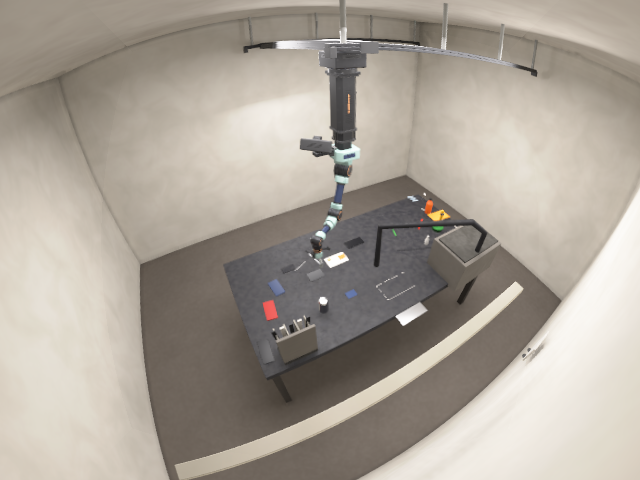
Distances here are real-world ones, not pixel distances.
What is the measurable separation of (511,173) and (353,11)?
2.776 m

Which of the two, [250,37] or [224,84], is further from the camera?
[224,84]

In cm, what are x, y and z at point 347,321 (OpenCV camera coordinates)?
(19.3, 57.3, 189.5)

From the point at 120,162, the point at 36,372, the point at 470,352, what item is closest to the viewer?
the point at 36,372

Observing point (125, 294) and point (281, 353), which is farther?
point (125, 294)

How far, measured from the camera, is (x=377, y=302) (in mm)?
2002

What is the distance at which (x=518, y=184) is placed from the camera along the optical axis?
2.907 m

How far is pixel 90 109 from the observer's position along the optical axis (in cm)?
205.8

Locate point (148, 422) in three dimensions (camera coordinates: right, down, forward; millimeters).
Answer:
(-1565, 1666, 1817)

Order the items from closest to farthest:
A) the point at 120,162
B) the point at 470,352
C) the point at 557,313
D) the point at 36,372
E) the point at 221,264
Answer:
the point at 36,372 → the point at 557,313 → the point at 470,352 → the point at 120,162 → the point at 221,264

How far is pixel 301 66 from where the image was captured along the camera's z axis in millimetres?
2967

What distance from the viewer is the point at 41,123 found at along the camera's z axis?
1.384 metres

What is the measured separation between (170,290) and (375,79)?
4.017m

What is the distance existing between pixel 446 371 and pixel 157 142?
12.923 ft

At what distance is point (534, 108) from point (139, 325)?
525.8cm

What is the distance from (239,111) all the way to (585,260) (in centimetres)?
454.7

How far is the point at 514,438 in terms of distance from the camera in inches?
13.01

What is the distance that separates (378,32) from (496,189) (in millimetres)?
2718

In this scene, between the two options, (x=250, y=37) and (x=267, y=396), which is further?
(x=250, y=37)

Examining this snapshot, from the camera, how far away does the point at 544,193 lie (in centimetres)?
258.2

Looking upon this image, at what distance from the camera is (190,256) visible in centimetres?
359.1

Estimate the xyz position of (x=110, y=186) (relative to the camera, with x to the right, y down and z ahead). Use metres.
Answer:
(-2.553, -0.652, 2.683)

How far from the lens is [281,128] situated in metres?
3.387
